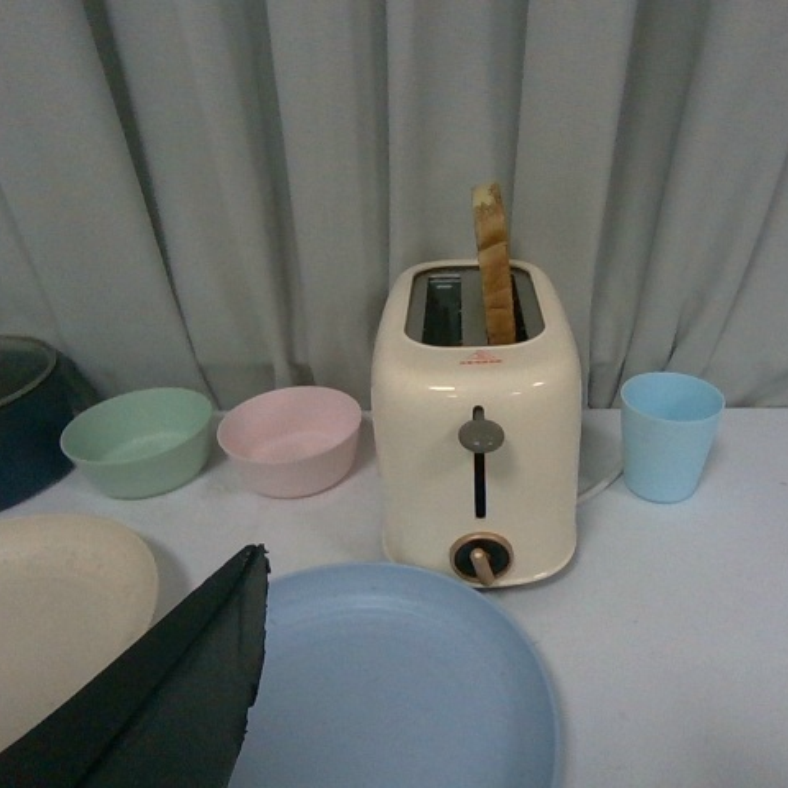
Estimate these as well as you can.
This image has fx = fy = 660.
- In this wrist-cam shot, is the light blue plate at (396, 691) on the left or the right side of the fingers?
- left
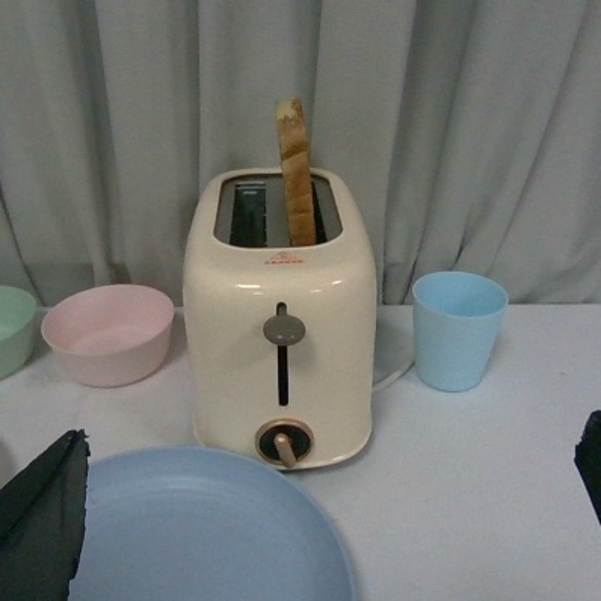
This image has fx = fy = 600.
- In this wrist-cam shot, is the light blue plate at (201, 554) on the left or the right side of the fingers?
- left
